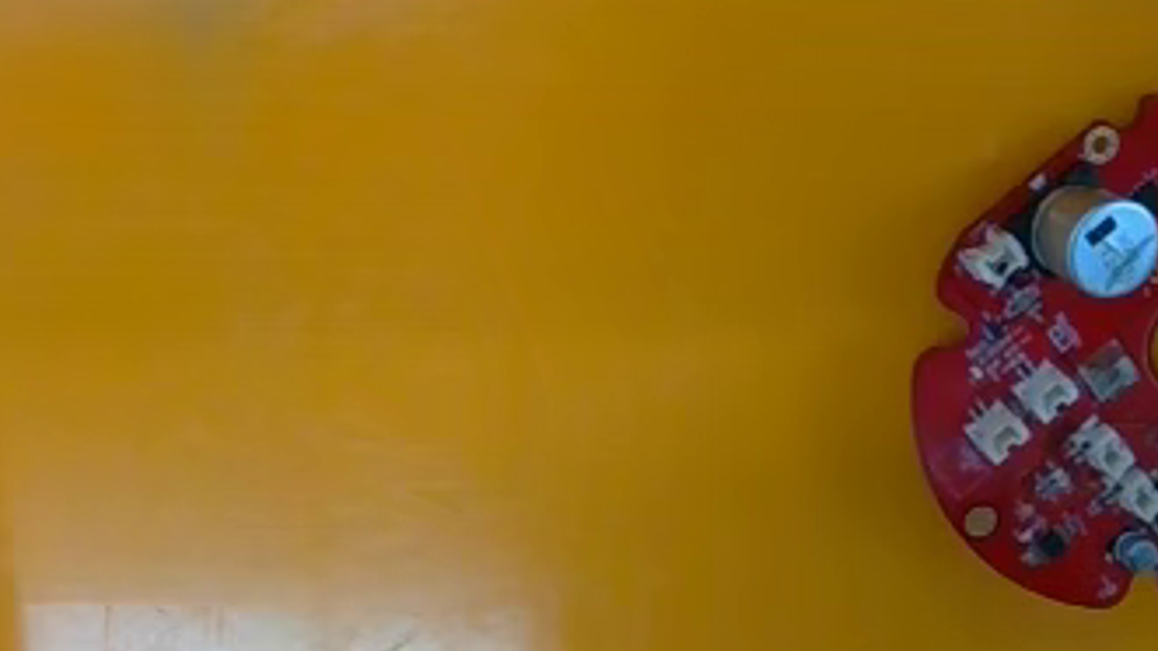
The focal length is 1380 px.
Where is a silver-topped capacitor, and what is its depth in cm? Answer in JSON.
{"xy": [1082, 236], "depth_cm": 21.6}
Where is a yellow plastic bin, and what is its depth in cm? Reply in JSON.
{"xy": [386, 96], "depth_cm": 23.0}
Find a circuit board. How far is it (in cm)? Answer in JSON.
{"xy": [1051, 439], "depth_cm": 24.2}
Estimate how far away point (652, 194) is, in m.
0.238
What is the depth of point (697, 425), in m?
0.256
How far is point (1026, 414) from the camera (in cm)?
24.1
